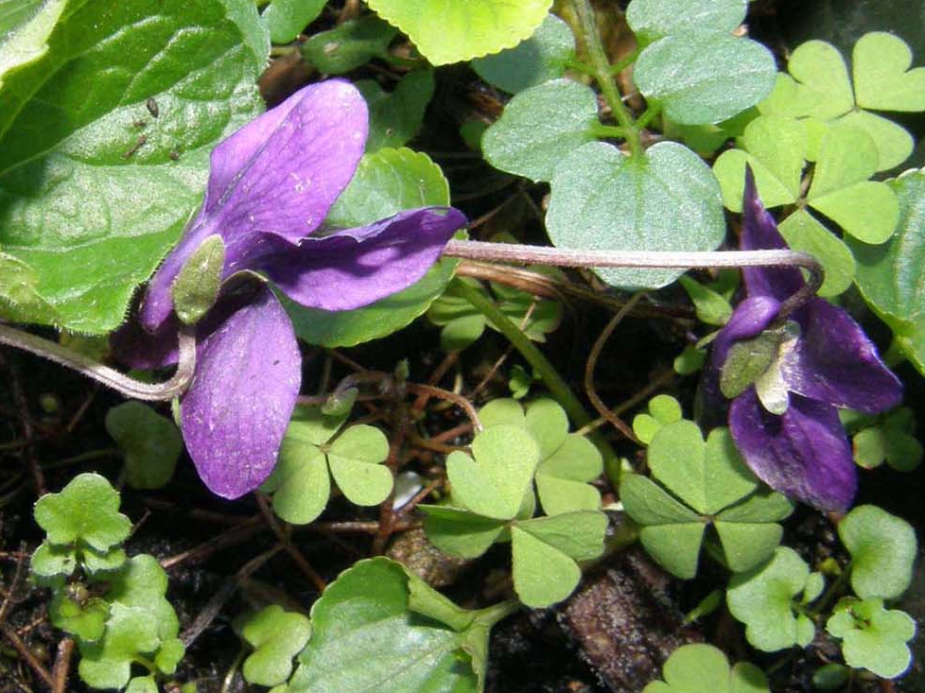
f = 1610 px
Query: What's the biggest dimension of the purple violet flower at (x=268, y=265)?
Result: 2.0 cm
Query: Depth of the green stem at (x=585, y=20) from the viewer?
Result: 9.9 cm
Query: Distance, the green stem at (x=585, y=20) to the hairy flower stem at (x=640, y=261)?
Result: 2.1 cm
